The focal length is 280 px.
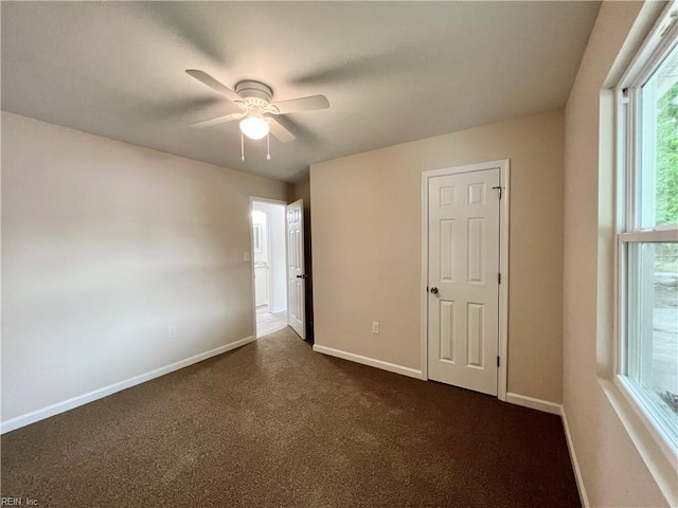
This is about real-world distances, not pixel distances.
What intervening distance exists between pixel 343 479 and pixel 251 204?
3239 millimetres

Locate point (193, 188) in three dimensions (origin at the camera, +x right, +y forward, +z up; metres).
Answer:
(-1.67, 3.19, 0.75)

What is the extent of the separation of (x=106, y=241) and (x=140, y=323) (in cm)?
85

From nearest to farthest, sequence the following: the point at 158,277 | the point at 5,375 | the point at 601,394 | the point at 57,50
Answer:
the point at 601,394 → the point at 57,50 → the point at 5,375 → the point at 158,277

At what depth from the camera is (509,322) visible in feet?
7.47

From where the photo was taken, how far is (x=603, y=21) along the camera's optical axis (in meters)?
1.12

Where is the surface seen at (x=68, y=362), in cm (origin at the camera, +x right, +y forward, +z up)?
(-225, 230, -90)

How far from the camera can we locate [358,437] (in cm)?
192

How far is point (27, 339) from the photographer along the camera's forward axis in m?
2.11

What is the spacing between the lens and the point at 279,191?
429 cm

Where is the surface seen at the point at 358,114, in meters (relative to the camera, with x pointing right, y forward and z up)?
(0.15, 2.11, 1.06)

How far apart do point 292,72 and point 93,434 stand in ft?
9.21

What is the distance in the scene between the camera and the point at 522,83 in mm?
1711

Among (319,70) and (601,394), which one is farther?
(319,70)

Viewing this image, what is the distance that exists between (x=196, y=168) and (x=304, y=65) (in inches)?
87.6

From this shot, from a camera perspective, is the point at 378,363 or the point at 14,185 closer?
the point at 14,185

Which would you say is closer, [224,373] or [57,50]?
[57,50]

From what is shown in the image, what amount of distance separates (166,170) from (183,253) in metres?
0.90

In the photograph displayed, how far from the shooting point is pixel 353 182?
308cm

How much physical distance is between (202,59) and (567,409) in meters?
3.12

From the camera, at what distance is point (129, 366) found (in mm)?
2676

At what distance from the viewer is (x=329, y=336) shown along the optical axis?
11.2 feet

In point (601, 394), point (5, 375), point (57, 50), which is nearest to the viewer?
point (601, 394)
